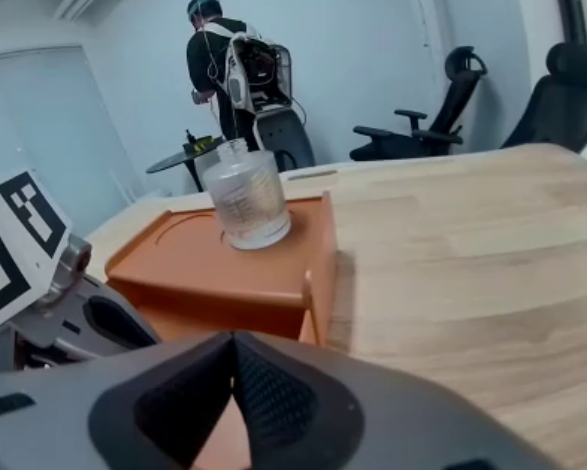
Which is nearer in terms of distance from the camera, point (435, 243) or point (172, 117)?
point (435, 243)

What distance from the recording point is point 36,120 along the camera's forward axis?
3.340 feet

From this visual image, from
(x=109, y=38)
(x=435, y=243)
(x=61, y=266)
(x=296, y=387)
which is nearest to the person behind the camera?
(x=296, y=387)

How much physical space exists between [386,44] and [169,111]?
201.6cm

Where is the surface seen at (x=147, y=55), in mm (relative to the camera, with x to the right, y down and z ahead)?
(-1324, -1778, 1509)

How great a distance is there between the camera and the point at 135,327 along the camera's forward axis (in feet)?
0.51

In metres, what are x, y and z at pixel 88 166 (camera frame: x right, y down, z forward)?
(-2.001, -0.688, 1.593)

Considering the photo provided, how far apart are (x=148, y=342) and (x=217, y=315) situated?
68mm

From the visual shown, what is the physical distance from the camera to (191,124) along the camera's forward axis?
187.9cm

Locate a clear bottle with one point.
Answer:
(245, 196)

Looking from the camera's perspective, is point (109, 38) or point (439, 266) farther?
point (109, 38)

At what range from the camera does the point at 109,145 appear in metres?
1.81

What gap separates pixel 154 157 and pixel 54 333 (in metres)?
2.60

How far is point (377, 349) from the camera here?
179 millimetres

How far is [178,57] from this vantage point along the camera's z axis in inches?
60.65

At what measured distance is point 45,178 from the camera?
1.18 meters

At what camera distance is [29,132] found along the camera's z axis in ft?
3.19

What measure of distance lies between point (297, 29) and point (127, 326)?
2.13 meters
